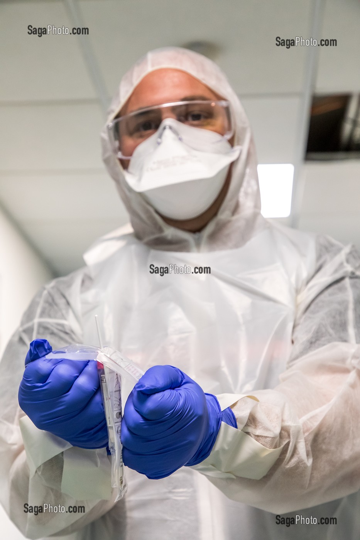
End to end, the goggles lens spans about 16cm.
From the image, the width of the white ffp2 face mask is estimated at 15cm.
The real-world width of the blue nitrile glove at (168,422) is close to 9cm.
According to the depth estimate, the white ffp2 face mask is 90cm from the camera.
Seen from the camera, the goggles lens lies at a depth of 96cm.
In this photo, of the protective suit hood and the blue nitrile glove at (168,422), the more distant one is the protective suit hood.
